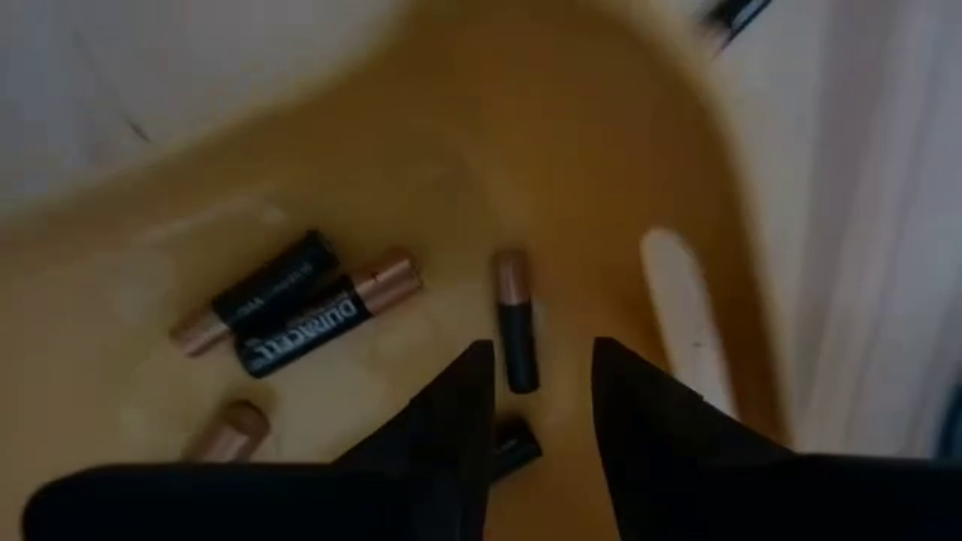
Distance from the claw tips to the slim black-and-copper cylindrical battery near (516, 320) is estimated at 3.2 centimeters.
